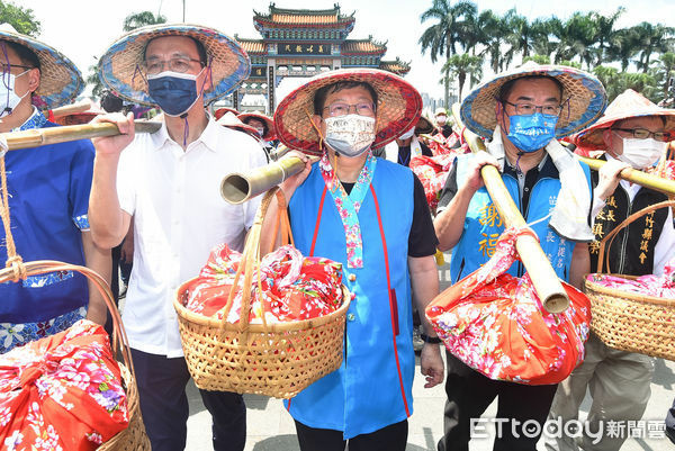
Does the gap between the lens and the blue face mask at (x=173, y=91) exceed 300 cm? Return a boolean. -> False
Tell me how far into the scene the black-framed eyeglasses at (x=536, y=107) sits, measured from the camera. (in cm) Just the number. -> 155
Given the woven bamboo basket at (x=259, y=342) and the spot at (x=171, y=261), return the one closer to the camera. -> woven bamboo basket at (x=259, y=342)
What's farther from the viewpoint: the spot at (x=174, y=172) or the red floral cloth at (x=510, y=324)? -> spot at (x=174, y=172)
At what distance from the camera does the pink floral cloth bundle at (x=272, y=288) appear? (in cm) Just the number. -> 112
